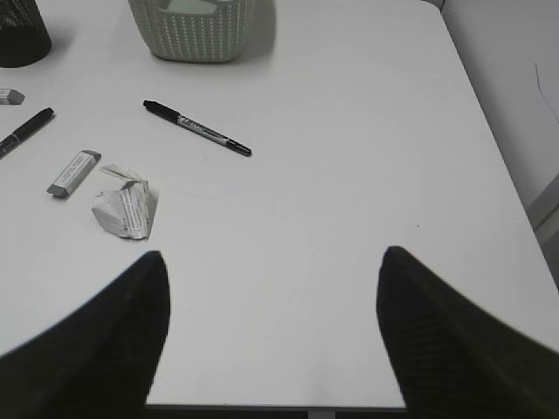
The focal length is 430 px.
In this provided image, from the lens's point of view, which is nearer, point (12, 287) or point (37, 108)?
point (12, 287)

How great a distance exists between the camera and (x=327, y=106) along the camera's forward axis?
1.657 ft

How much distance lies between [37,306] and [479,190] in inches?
16.39

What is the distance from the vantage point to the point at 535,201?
0.446 meters

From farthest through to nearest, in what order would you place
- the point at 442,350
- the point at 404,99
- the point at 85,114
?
the point at 404,99 → the point at 85,114 → the point at 442,350

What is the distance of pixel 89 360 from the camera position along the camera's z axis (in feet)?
0.237

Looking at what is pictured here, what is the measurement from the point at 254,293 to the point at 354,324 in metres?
0.085

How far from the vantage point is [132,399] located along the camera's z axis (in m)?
0.093

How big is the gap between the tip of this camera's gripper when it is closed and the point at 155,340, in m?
0.035

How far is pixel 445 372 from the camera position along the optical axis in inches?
3.20

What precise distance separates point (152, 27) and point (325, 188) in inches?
10.86

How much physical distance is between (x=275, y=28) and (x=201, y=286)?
1.294 ft

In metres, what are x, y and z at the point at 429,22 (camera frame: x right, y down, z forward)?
(0.216, -0.250, 0.630)

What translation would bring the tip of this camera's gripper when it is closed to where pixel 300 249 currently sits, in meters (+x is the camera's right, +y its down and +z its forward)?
(0.019, 0.025, 0.264)

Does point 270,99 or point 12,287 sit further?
point 270,99

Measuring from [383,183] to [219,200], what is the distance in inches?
6.57

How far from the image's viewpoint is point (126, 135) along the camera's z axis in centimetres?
45.8

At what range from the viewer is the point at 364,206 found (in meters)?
0.419

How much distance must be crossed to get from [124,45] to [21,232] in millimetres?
284

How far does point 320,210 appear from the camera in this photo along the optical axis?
1.354 feet

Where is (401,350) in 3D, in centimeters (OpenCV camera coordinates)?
(2.9, 3.8, 10.5)

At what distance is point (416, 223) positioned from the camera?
411 mm

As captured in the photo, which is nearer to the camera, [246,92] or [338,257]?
[338,257]

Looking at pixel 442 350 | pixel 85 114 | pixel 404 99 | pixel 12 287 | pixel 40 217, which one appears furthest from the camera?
pixel 404 99

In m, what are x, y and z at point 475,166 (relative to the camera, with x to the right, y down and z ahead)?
(0.208, -0.029, 0.461)

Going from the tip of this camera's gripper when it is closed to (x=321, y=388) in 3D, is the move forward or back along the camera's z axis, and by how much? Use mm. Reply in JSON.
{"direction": "forward", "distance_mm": 196}

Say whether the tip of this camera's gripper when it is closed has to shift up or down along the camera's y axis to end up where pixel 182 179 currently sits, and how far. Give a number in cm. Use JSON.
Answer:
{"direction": "up", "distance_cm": 3.9}
